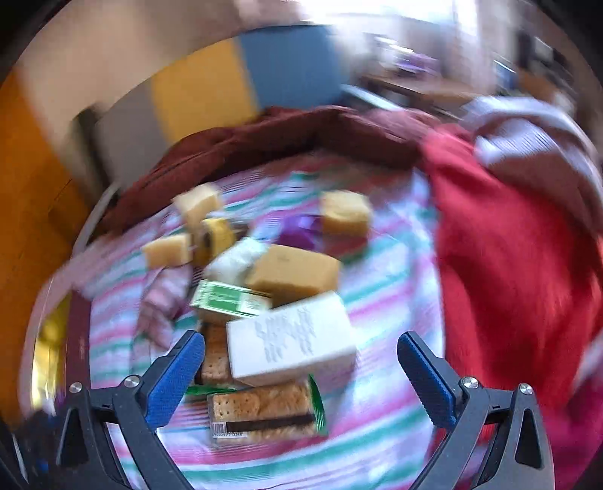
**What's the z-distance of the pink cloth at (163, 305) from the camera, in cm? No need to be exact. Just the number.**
23

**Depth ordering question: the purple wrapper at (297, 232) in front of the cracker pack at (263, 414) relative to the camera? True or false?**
false

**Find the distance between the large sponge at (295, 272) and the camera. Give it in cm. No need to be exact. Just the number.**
20

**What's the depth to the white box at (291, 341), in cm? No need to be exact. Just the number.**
16

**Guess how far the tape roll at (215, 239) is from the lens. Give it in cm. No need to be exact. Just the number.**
26

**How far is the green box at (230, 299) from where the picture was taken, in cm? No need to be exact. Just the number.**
20

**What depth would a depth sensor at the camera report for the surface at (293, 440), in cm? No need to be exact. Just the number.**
15

